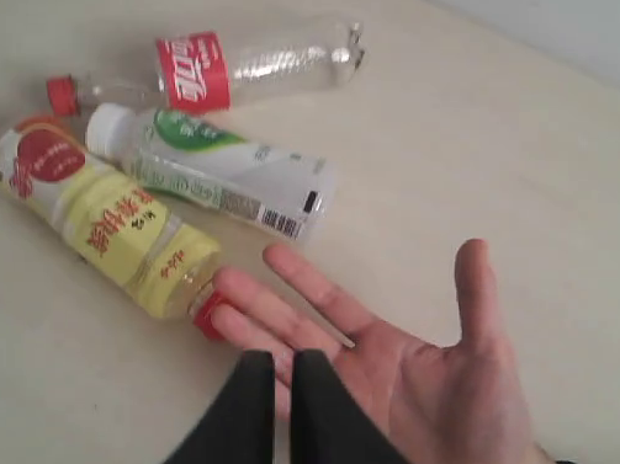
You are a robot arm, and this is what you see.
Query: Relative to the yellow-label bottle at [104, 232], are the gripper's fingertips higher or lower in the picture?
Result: In the picture, the gripper's fingertips appear lower than the yellow-label bottle at [104, 232].
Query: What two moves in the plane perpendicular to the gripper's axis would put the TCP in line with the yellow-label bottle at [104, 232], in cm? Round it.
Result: Go 11 cm left and 6 cm down.
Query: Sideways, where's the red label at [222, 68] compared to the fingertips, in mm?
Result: Roughly 39 mm left.
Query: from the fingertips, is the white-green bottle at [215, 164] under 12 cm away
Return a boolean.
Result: False
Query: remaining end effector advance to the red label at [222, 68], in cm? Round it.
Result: I'd say 35 cm.
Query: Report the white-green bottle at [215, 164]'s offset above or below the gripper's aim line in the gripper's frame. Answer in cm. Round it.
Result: Go 3 cm down.
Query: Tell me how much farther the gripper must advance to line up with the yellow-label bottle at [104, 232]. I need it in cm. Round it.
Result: Around 25 cm to go.
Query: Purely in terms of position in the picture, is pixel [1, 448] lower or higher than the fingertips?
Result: In the picture, pixel [1, 448] appears lower than the fingertips.
